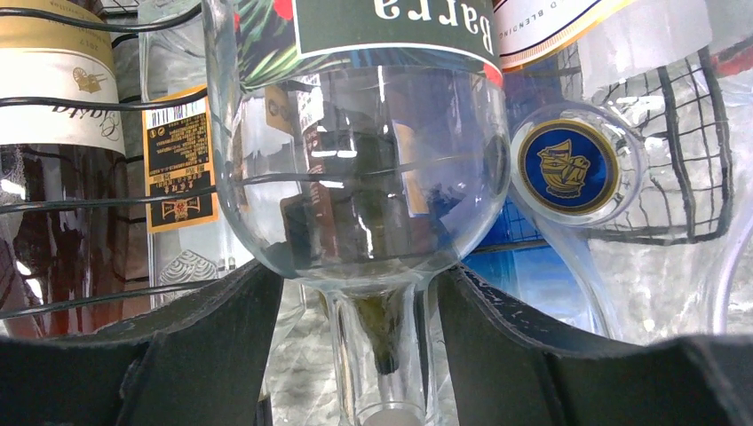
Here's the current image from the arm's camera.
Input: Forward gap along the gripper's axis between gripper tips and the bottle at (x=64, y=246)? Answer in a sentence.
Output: The along-axis distance from the fingertips to the bottle at (x=64, y=246) works out to 0.033m.
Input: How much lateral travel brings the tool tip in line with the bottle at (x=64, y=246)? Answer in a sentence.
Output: The lateral shift required before the jaws line up with the bottle at (x=64, y=246) is 0.162m to the left.
